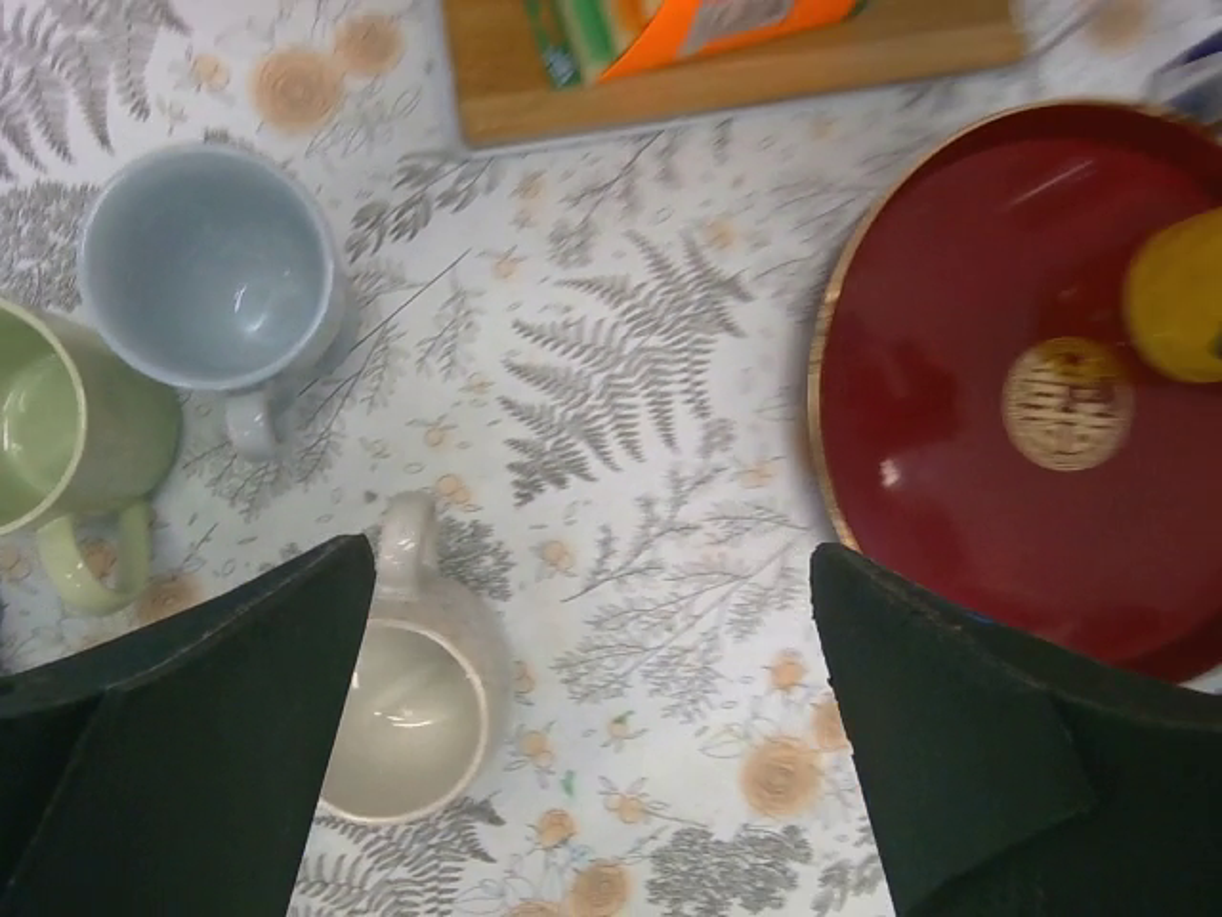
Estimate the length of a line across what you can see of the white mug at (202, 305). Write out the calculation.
True span: about 8.3 cm
Edges: (148, 374), (298, 186)
Apparent span = sqrt((298 - 148)^2 + (374 - 186)^2) = 241 px
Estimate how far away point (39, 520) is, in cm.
26.1
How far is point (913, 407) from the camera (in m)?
0.383
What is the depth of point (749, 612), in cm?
37.8
